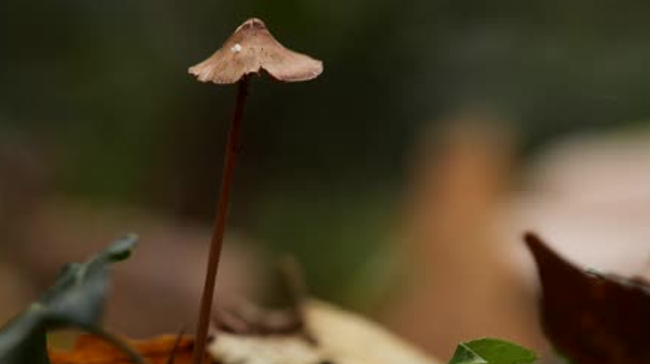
How long is the mushroom cap seen at (256,58)? Use inches.
0.7

